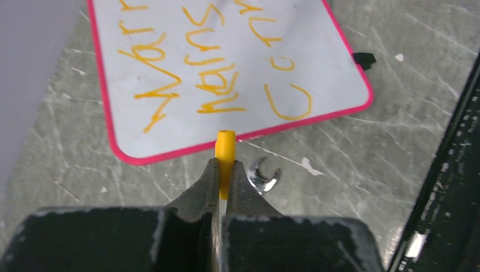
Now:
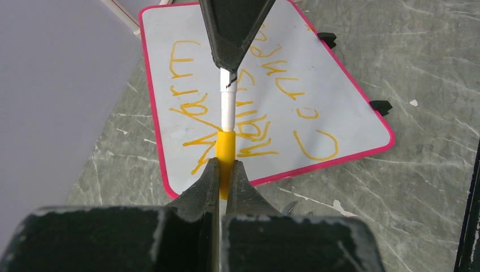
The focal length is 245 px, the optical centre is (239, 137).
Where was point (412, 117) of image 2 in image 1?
[395, 74]
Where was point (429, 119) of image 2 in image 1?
[412, 77]
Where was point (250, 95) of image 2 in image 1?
[217, 38]
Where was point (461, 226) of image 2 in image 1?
[420, 188]
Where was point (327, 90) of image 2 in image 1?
[307, 37]
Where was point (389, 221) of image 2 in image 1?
[353, 181]
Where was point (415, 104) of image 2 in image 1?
[401, 59]
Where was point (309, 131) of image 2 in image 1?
[282, 85]
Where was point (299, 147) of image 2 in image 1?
[269, 103]
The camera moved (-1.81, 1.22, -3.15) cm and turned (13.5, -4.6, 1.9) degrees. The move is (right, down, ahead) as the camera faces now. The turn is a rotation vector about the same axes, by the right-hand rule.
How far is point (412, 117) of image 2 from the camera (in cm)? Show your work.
In image 1: (395, 74)
Lens distortion: small
With the camera's turn undone = (395, 74) rotated by (-13.5, 4.6, -1.9) degrees = (417, 126)
Parallax in y = 126 - 117 = 9 px, too small to triangulate
Depth ≈ 32.8 cm
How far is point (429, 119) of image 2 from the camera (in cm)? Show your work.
In image 1: (412, 77)
Lens distortion: small
With the camera's turn undone = (412, 77) rotated by (-13.5, 4.6, -1.9) degrees = (436, 128)
Parallax in y = 128 - 119 = 9 px, too small to triangulate
Depth ≈ 31.8 cm
